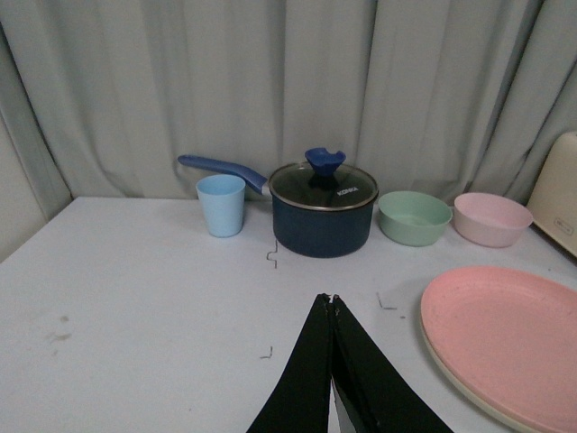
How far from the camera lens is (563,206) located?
0.563 meters

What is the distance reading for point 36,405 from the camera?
34.4cm

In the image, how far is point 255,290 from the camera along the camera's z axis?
0.488 metres

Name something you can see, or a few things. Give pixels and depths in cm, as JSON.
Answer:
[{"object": "pink plate", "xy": [505, 343], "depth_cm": 39.6}]

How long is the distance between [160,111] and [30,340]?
0.363 meters

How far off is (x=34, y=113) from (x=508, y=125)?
0.771 metres

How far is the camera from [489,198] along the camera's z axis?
64.3cm

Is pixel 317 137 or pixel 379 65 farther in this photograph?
pixel 317 137

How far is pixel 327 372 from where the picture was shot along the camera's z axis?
0.071 meters

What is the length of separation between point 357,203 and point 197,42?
12.76 inches

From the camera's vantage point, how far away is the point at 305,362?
0.072 meters

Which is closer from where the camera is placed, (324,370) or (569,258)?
(324,370)

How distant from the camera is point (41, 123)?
58.7 centimetres

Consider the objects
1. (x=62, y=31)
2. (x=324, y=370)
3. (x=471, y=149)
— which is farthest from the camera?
(x=471, y=149)

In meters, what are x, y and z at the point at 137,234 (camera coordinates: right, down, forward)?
(-0.251, 0.021, 0.596)

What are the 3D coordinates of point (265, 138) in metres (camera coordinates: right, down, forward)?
(-0.038, -0.139, 0.603)

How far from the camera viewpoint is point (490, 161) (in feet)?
2.031

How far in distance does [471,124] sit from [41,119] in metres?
0.699
